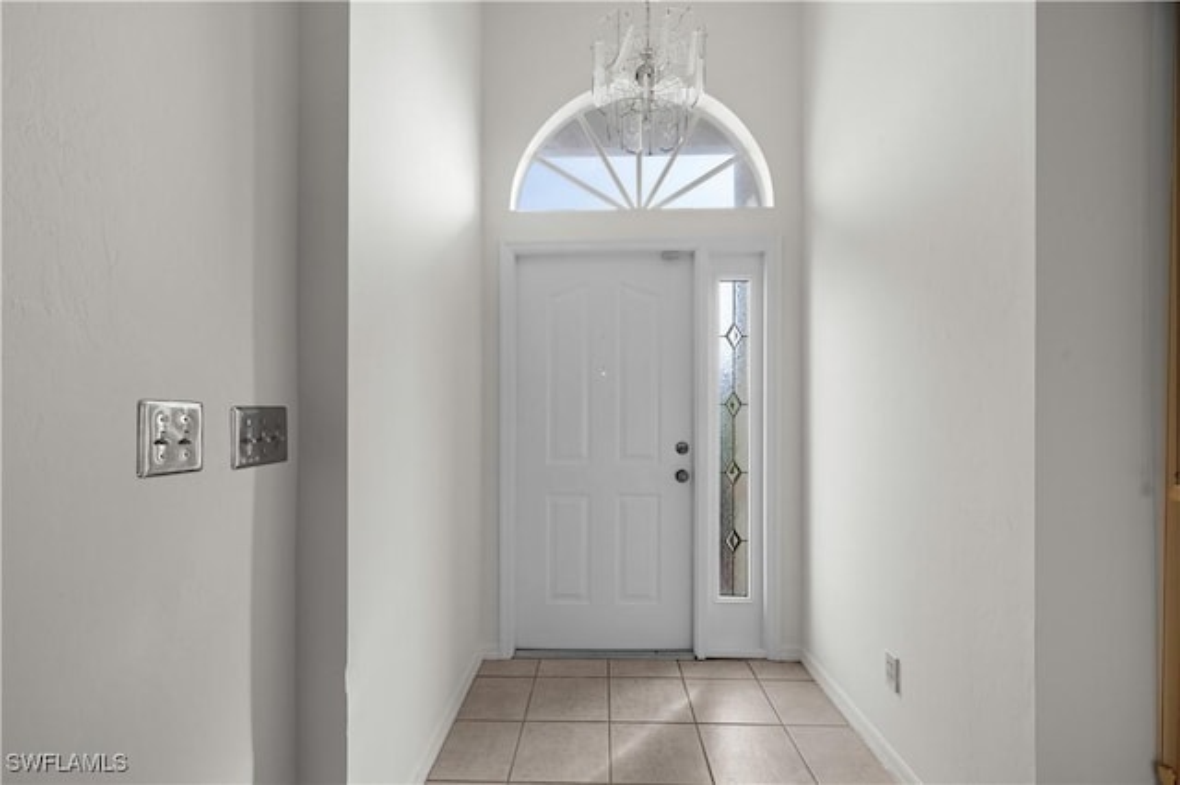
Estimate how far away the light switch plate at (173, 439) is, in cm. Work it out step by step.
Edge pixels: (169, 400), (169, 475)
True size ≈ 10.9 cm
Size in pixels = 475 − 400 = 75 px
Focal length ≈ 660 px
Distance from the camera = focal length × true size ÷ size in pixels = 660 × 10.9 ÷ 75 = 95.9 cm
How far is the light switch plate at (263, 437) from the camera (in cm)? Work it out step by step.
Edge pixels: (260, 405), (260, 466)
True size ≈ 11.3 cm
Size in pixels = 466 − 405 = 61 px
Distance from the camera = focal length × true size ÷ size in pixels = 660 × 11.3 ÷ 61 = 122.3 cm
